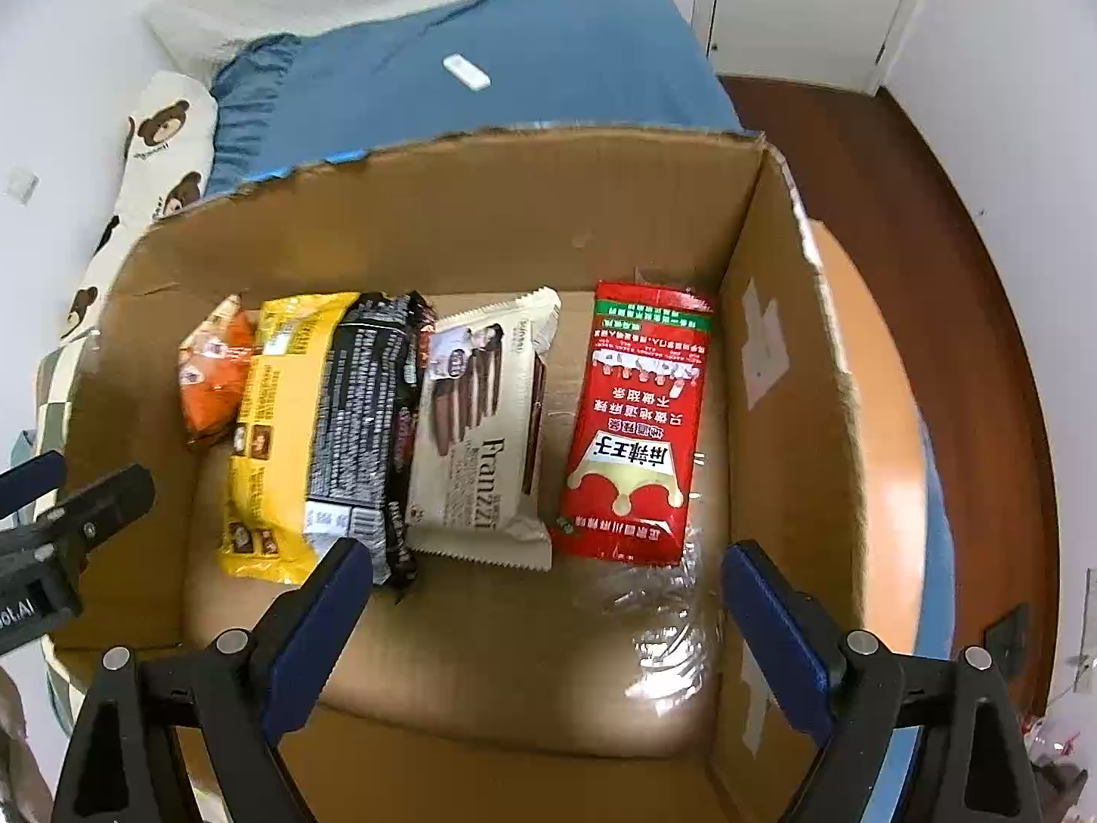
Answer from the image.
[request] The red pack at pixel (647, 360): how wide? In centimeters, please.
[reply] 5.4
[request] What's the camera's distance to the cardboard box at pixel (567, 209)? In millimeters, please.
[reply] 182
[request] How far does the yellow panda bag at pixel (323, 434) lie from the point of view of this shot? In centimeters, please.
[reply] 19.9
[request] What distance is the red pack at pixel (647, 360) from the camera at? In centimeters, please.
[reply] 21.2
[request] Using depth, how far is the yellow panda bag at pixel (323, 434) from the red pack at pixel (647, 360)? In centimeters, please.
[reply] 15.4
